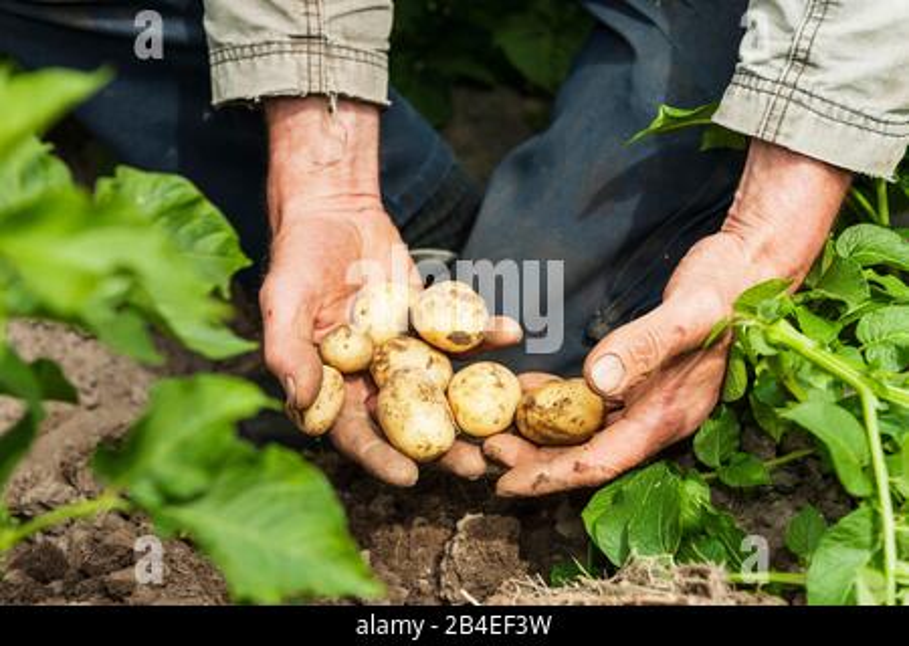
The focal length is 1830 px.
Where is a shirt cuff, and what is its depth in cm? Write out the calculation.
Location: (297, 71)
Opposite edges: (213, 71), (386, 73)
Apparent size = √((386 - 213)² + (73 - 71)²) = 173 px
Physical size ≈ 12.1 cm
Depth = focal length × physical size / apparent size = 1830 × 12.1 / 173 = 128.0 cm
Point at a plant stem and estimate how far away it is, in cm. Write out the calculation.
Location: (869, 428)
Opposite edges: (786, 321), (895, 602)
Apparent size = √((895 - 786)² + (602 - 321)²) = 301 px
Physical size ≈ 18.0 cm
Depth = focal length × physical size / apparent size = 1830 × 18.0 / 301 = 109.4 cm
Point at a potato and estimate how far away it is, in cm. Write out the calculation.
Location: (415, 416)
Opposite edges: (392, 374), (437, 457)
Apparent size = √((437 - 392)² + (457 - 374)²) = 94 px
Physical size ≈ 6.1 cm
Depth = focal length × physical size / apparent size = 1830 × 6.1 / 94 = 118.8 cm
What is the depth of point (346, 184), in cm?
129.7
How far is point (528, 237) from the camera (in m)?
1.365
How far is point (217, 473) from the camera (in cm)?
88.5
